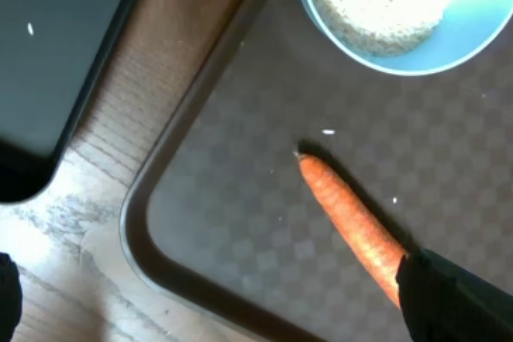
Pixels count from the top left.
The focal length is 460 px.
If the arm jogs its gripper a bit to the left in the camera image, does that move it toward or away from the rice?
away from
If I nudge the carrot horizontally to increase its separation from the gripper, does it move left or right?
right
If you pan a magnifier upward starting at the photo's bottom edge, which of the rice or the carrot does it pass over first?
the carrot
